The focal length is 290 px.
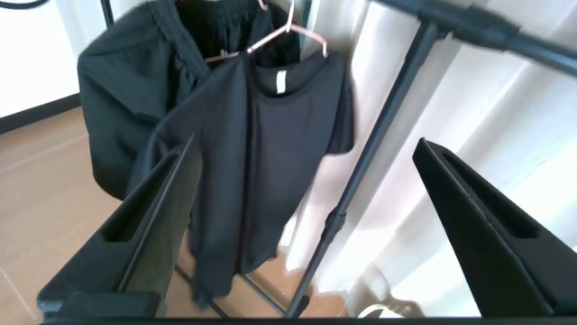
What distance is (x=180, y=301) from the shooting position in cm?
108.8

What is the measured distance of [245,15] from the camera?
550 mm

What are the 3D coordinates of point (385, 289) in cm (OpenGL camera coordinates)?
(35.7, -45.0, -103.7)

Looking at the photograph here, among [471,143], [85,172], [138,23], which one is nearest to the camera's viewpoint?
[138,23]

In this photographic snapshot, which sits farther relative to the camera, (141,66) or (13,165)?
(13,165)

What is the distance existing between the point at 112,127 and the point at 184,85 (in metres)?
0.160

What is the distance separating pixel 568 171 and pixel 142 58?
0.779 metres

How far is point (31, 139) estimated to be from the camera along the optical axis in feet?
4.703

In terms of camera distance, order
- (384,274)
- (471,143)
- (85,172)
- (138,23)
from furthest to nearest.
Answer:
(85,172), (384,274), (471,143), (138,23)

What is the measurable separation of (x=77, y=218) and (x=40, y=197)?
20.2 cm

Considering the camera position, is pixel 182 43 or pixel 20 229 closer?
pixel 182 43

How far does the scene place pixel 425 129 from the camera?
0.623 meters

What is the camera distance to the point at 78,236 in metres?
1.155

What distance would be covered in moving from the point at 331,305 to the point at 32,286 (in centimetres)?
109.6

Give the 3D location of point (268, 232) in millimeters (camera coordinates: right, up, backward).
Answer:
(-39, -151, -641)

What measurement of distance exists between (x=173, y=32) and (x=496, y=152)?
0.635m

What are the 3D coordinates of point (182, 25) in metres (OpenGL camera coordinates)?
(-0.162, 0.217, -0.452)

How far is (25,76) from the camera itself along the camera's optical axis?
1.406 m

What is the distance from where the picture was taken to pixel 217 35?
538 millimetres

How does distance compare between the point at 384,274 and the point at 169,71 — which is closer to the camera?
the point at 169,71

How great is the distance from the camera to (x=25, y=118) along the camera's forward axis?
1.481 meters

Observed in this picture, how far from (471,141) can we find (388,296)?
0.695 metres

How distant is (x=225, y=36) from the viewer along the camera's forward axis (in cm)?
54.8
